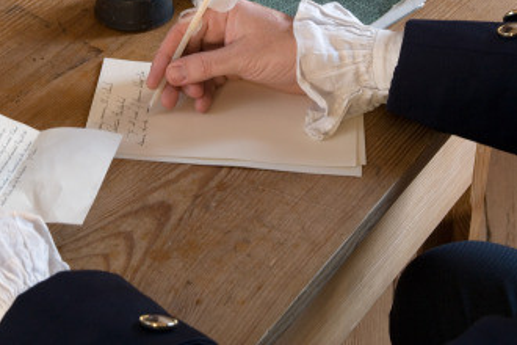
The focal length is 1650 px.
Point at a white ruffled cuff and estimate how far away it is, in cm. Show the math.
Pixel: (342, 65)
Endpoints: (334, 132), (337, 3)
Size in pixels = sqrt((337 - 334)^2 + (132 - 3)^2) = 129 px
True size ≈ 10.6 cm
Depth = focal length * true size / size in pixels = 1650 * 10.6 / 129 = 135.6 cm
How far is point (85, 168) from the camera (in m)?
1.30
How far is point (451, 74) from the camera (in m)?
1.33
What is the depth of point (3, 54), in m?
1.43
